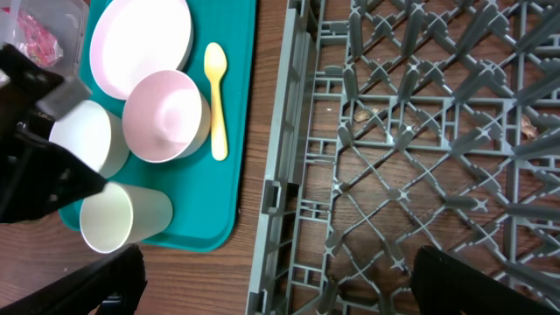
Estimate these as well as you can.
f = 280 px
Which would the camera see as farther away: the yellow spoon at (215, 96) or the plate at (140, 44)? The plate.
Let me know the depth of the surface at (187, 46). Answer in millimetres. 387 mm.
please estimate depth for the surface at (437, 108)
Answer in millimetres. 298 mm.
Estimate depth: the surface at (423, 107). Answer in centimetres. 30.3 cm.
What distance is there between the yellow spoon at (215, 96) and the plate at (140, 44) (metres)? 0.170 m.
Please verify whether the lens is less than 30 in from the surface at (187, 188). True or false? True.
